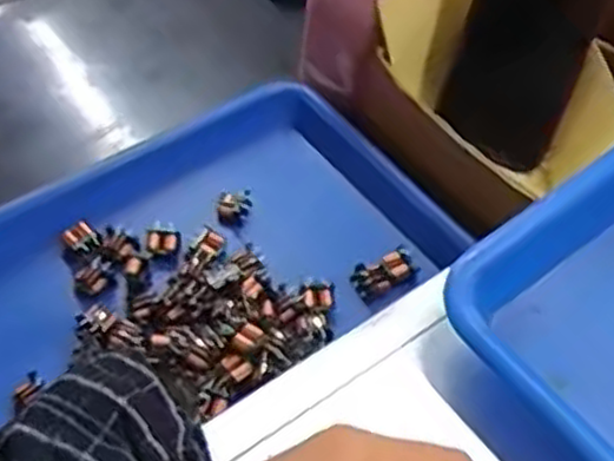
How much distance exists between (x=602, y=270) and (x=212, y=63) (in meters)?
0.392

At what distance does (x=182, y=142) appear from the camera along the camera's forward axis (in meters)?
0.571

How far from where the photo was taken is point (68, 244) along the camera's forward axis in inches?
20.36

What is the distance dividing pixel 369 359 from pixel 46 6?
48.3 centimetres

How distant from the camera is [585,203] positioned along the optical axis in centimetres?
37.0

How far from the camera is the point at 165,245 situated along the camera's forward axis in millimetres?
527

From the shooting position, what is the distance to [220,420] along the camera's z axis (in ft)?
1.062

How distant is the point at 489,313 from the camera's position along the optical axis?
1.163 feet

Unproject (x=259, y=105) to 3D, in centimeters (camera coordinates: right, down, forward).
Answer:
(-3.4, -8.8, 59.2)

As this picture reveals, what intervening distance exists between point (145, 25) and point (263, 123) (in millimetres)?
160

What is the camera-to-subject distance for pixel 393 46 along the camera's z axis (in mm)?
571

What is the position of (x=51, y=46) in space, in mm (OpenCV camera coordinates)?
(-202, -145, 652)

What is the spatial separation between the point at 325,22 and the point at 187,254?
0.604 feet

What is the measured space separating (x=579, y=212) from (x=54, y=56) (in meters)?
0.437

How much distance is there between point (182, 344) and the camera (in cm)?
46.6

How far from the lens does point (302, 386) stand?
0.334 meters

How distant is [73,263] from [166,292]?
75 mm

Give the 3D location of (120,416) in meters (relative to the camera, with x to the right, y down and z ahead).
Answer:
(-0.059, 0.058, 0.261)
